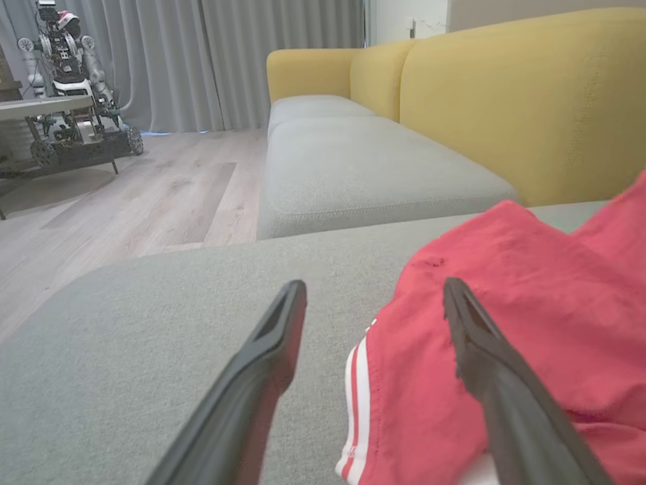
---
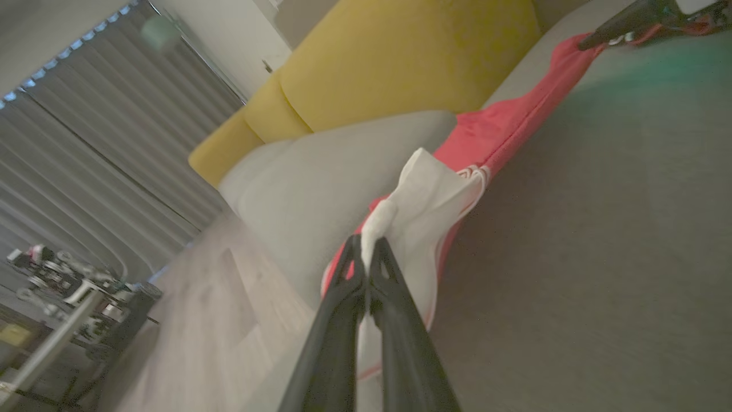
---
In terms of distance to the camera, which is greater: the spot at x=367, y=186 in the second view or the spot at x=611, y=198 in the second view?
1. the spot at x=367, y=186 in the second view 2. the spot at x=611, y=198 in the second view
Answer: 1
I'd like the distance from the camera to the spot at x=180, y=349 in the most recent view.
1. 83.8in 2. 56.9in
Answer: 2
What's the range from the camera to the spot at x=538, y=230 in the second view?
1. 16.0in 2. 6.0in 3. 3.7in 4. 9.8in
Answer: 4
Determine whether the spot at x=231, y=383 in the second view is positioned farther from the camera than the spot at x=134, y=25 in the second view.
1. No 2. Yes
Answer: 1
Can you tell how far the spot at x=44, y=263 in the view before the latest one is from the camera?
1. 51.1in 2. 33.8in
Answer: 1
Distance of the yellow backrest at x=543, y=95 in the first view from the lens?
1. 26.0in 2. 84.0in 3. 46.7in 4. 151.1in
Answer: 1
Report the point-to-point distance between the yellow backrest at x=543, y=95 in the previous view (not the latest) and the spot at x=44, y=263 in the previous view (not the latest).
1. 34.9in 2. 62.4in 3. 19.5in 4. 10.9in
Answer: 2
